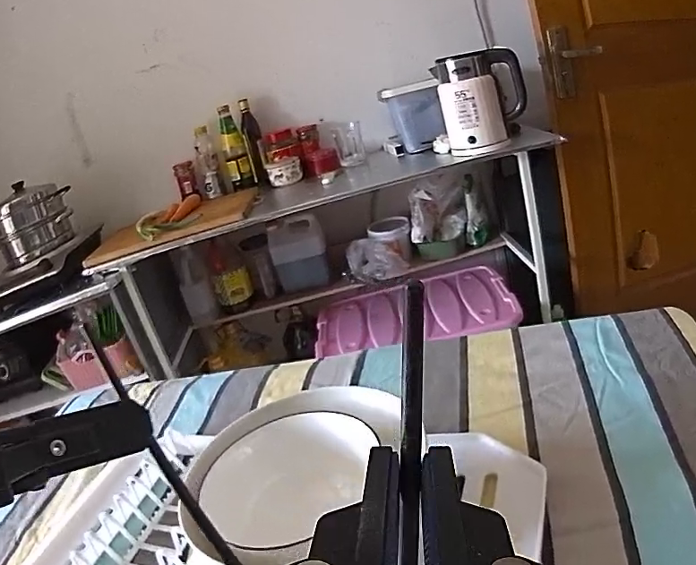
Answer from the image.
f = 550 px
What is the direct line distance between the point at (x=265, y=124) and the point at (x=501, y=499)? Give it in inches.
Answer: 57.7 in
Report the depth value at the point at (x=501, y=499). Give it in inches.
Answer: 12.8 in
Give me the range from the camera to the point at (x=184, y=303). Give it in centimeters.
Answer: 162.6 cm
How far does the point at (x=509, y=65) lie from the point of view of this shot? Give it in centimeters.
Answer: 117.5 cm
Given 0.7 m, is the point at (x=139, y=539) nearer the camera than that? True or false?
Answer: true
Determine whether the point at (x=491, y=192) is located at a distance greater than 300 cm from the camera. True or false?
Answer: false
